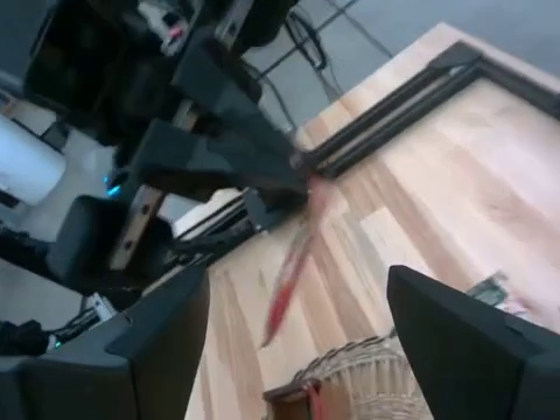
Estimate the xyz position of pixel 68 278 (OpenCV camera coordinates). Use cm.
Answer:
(-9.6, 3.1, 16.6)

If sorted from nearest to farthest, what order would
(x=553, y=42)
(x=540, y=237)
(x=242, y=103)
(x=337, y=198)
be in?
1. (x=242, y=103)
2. (x=540, y=237)
3. (x=337, y=198)
4. (x=553, y=42)

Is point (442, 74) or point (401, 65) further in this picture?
point (401, 65)

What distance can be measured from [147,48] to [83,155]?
14.903ft

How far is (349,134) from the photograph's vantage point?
0.66 meters

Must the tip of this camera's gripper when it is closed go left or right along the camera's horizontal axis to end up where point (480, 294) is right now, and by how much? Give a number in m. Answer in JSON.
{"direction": "right", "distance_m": 0.210}

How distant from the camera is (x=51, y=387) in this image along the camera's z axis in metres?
0.04

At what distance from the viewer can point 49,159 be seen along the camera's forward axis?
411.9cm

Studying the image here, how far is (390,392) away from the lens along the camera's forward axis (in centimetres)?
41.1

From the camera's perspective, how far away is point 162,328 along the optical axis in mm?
70

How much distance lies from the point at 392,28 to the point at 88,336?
8.247ft

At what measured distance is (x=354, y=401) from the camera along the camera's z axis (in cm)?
42.6

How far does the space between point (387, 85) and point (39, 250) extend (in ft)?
2.13

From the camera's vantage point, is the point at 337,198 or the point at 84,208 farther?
the point at 337,198

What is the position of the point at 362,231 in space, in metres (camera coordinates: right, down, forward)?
(0.117, 0.031, 0.550)

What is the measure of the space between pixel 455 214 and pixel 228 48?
1.322ft

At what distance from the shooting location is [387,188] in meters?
0.57

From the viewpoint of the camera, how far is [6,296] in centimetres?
335.3

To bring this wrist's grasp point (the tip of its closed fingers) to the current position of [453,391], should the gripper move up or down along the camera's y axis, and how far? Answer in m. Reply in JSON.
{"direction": "down", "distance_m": 0.018}

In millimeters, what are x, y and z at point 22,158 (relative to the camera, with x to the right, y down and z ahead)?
(-2752, -555, 3892)

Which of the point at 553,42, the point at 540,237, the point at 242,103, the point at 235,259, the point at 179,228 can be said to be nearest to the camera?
the point at 242,103

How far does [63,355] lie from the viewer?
0.06 meters

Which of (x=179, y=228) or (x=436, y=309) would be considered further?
(x=179, y=228)

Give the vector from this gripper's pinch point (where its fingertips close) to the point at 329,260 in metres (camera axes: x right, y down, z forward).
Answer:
(0.066, 0.055, 0.444)

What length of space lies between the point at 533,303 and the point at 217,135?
0.37 m

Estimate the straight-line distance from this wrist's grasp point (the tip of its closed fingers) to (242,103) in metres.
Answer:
0.09

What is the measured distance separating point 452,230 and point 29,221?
15.211ft
